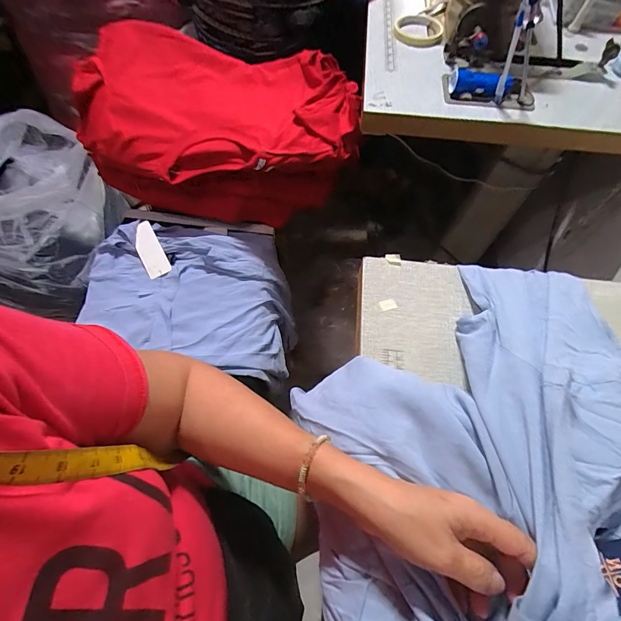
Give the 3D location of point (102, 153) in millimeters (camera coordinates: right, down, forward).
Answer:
(-404, -304, 710)

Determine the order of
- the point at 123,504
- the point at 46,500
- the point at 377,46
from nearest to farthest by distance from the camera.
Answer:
the point at 46,500, the point at 123,504, the point at 377,46

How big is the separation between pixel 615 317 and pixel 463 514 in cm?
34.0

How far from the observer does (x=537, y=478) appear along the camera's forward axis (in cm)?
28.0

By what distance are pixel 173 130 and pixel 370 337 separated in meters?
0.568

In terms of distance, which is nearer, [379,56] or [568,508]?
[568,508]

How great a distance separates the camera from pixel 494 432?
12.53 inches

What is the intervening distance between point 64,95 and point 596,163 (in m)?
1.470

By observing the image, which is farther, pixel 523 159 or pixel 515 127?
pixel 523 159

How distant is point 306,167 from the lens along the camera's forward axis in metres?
0.692

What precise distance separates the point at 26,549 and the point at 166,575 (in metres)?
0.102

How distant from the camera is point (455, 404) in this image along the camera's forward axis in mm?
348

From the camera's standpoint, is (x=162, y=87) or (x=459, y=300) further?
(x=162, y=87)

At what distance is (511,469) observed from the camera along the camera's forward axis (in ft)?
0.961

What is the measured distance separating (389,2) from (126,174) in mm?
637

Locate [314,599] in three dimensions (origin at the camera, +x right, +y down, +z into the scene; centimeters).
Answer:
(0.9, 67.9, 85.9)

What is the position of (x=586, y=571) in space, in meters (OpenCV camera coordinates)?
(0.185, 0.175, 0.245)

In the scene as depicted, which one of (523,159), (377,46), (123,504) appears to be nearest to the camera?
(123,504)

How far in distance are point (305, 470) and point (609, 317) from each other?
40.3cm

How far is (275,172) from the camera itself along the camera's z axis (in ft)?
2.241

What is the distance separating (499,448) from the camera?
12.14 inches

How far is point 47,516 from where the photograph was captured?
19.6 centimetres

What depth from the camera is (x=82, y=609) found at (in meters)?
0.203
